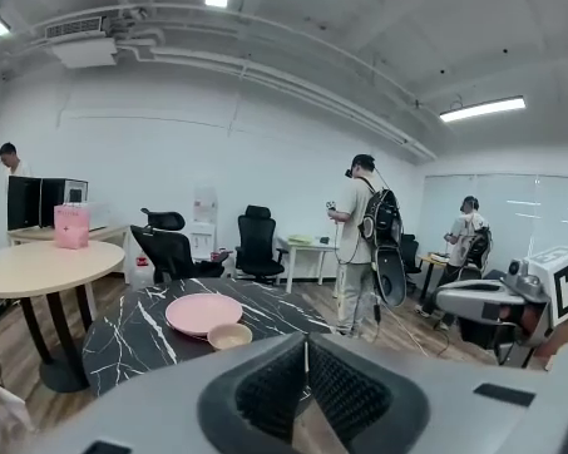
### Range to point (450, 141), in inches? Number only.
110.4

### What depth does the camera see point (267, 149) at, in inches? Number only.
100.0

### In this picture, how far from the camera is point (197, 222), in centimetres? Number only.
219.4

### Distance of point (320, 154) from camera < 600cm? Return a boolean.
True

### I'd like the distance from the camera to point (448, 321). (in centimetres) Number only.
161.6

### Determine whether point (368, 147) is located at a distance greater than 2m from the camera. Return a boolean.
True

